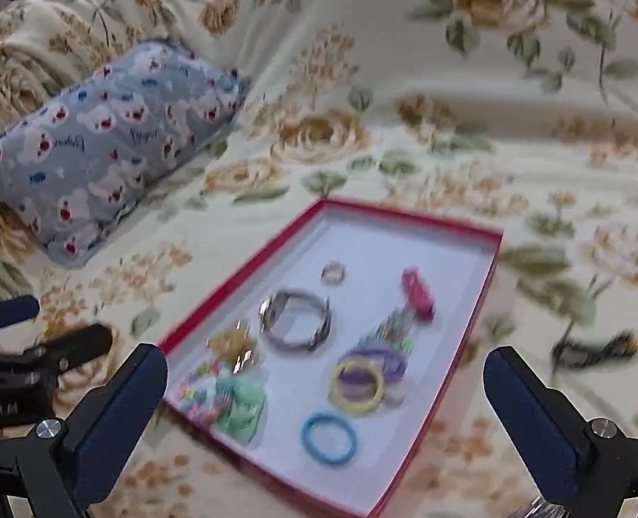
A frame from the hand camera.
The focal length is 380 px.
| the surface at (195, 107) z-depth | 70.4 centimeters |
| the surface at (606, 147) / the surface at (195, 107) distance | 75.3 centimeters |
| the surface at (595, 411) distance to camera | 19.7 centimeters |
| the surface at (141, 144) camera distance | 61.9 centimeters |
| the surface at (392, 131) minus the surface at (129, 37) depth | -13.4 centimeters |
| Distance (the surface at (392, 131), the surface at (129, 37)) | 68.8 centimeters |
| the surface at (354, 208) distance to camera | 42.9 centimeters |
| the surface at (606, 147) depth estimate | 43.5 centimeters |
